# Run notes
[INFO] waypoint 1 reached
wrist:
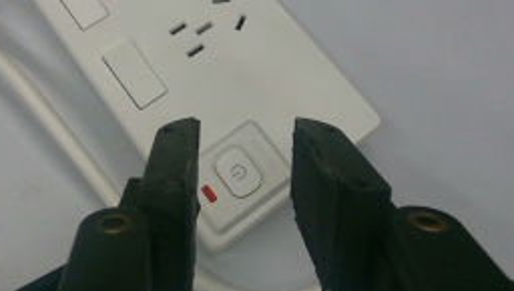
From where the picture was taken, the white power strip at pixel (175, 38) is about 18 centimeters away.
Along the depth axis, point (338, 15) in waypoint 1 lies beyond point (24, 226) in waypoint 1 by 4 centimeters.
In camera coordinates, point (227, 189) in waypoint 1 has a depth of 16 centimeters.
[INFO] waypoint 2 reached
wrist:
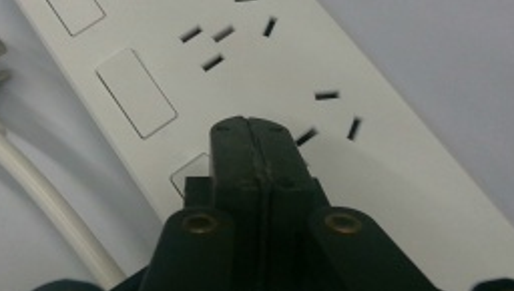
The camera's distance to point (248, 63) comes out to 14 centimeters.
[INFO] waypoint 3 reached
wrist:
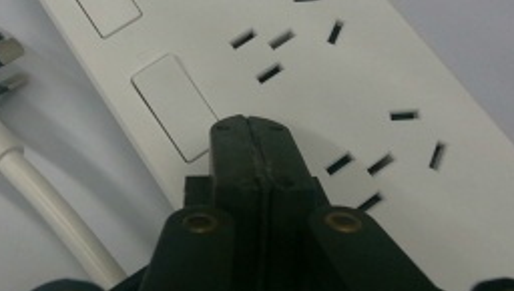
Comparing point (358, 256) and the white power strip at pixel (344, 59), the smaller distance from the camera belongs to point (358, 256).
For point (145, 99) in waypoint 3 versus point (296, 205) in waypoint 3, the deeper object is point (145, 99) in waypoint 3.
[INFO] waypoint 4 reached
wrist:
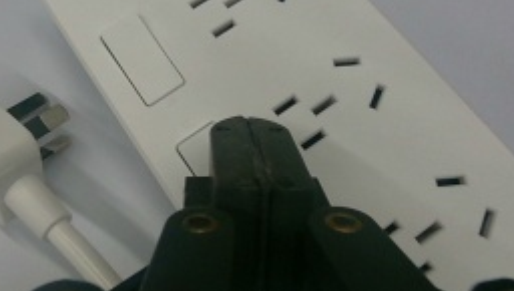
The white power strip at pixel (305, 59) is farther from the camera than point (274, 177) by 6 centimeters.
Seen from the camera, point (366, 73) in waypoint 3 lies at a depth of 13 centimeters.
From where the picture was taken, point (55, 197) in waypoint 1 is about 18 centimeters away.
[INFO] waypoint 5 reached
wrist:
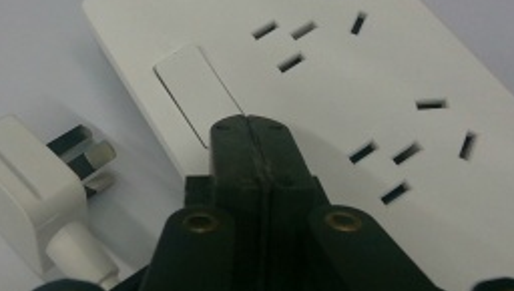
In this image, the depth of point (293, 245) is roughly 8 centimeters.
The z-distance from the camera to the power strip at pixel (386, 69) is 12 centimeters.
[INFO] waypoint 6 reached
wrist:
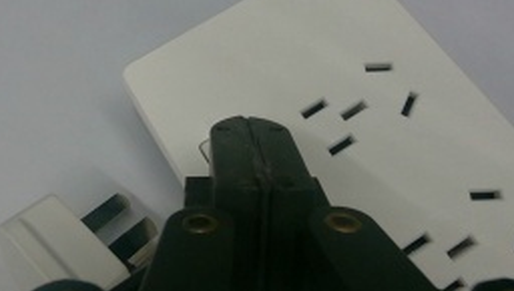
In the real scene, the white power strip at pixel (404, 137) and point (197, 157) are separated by 6 centimeters, point to point.
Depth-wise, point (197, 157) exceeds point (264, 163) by 4 centimeters.
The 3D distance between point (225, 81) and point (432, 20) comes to 9 centimeters.
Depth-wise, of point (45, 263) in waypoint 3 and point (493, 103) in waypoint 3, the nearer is point (45, 263) in waypoint 3.
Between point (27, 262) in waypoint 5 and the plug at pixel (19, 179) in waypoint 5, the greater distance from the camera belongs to point (27, 262) in waypoint 5.
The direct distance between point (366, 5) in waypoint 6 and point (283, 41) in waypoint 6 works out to 3 centimeters.
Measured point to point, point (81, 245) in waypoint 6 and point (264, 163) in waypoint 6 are 5 centimeters apart.
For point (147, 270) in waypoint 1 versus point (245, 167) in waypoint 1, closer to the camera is point (147, 270) in waypoint 1.
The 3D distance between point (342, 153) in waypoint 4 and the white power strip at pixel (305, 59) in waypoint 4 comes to 3 centimeters.
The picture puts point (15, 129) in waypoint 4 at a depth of 12 centimeters.
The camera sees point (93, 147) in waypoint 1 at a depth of 19 centimeters.
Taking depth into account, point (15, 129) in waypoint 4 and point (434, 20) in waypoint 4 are 15 centimeters apart.
